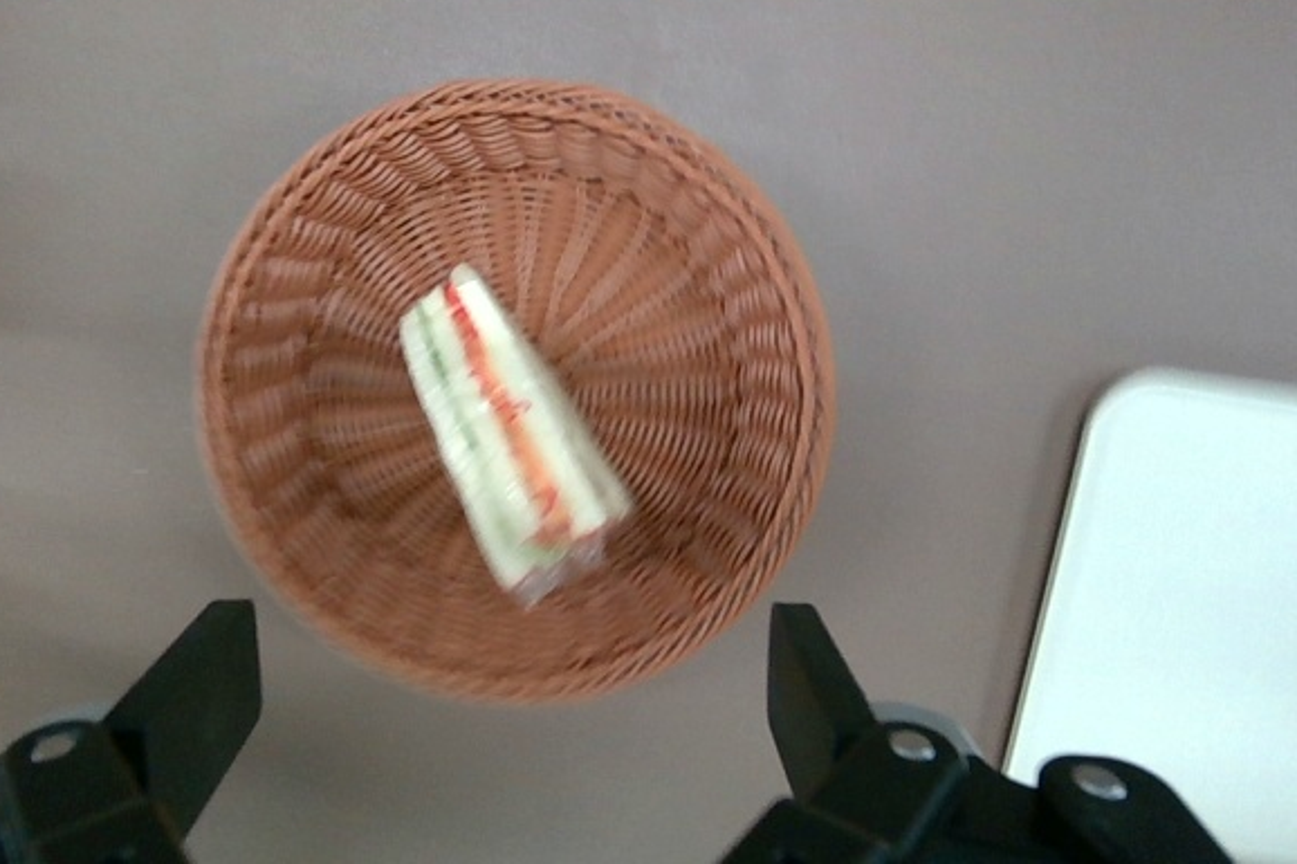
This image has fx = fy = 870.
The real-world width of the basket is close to 11 inches.
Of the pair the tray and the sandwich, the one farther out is the tray.
